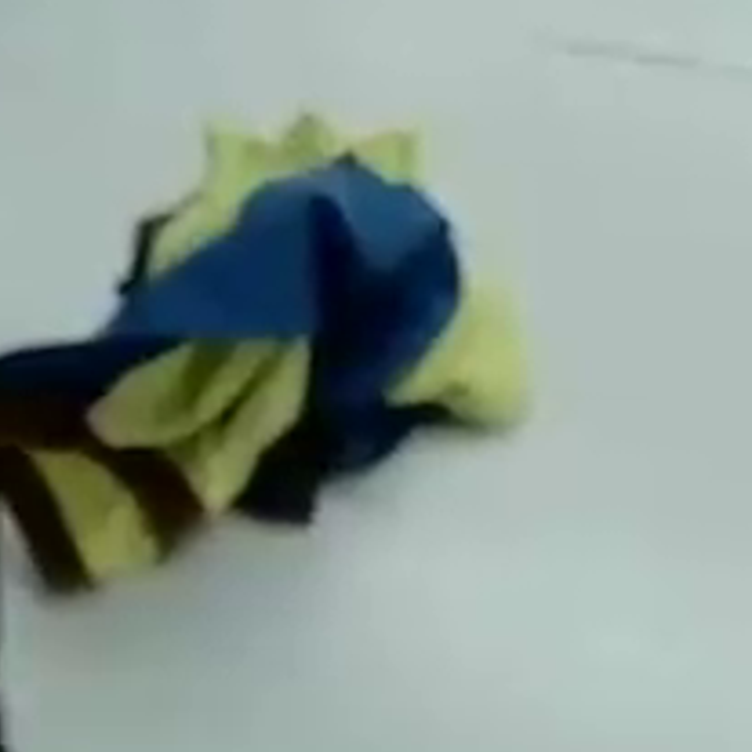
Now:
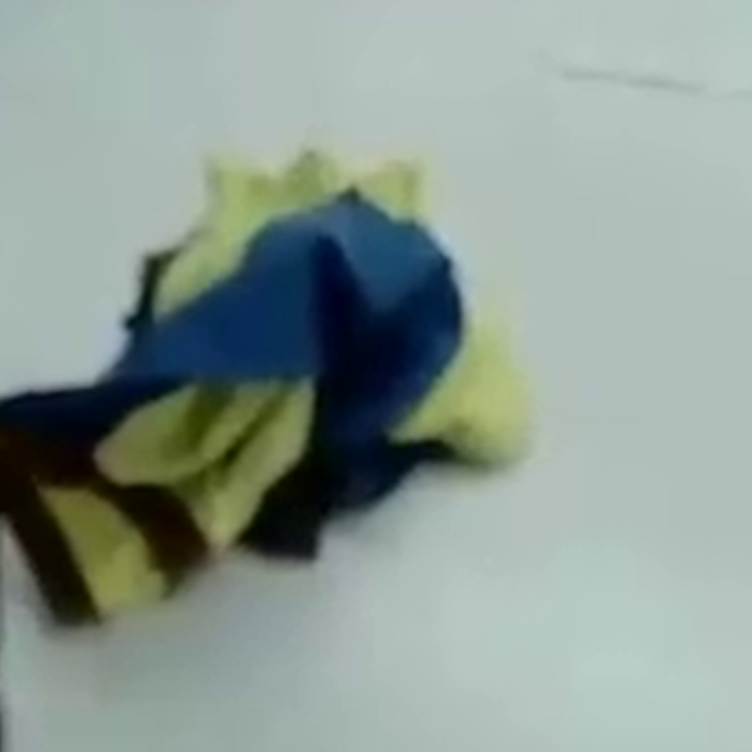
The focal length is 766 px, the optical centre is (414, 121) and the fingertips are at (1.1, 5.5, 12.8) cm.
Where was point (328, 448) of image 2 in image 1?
[325, 409]
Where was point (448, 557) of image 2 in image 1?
[446, 523]
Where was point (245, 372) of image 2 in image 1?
[241, 330]
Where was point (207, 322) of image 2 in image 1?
[201, 281]
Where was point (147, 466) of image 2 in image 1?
[140, 428]
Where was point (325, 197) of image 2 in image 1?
[321, 161]
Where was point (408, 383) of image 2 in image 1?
[405, 343]
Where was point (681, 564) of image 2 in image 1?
[681, 535]
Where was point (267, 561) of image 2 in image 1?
[262, 525]
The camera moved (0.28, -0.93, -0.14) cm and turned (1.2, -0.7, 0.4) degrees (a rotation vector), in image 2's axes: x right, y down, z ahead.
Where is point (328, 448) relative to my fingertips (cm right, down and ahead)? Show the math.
Match in image 1: (325, 409)
Lens distortion: too large to triangulate
Depth by eye: about 26.3 cm
Right of the camera: about -3.2 cm
Down from the camera: about 12.0 cm
Offset = (right, down, depth) - fingertips = (-3.2, 12.0, 26.3) - (1.1, 5.5, 12.8) = (-4.3, 6.5, 13.5) cm
Between the fingers? no
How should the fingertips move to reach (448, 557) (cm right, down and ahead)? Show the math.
Match in image 1: (446, 523)
Lens distortion: too large to triangulate
Depth by eye: about 23.1 cm
Right of the camera: about 1.1 cm
Down from the camera: about 14.9 cm
Offset = (right, down, depth) - fingertips = (1.1, 14.9, 23.1) - (1.1, 5.5, 12.8) = (0.0, 9.4, 10.3) cm
Between the fingers? no
